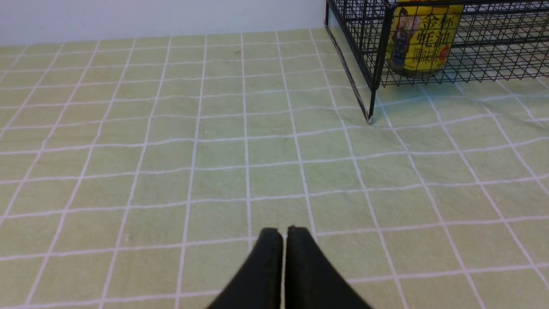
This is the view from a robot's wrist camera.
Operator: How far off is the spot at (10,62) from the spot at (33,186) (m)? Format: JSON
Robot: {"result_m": 0.252}
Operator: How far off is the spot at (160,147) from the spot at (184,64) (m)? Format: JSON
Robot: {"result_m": 0.159}
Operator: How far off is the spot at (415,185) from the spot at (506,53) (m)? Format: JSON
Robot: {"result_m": 0.269}
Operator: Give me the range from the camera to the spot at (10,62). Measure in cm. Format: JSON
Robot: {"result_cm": 49.3}
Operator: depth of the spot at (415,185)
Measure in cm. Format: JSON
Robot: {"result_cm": 32.3}
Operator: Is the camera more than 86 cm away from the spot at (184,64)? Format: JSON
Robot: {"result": false}
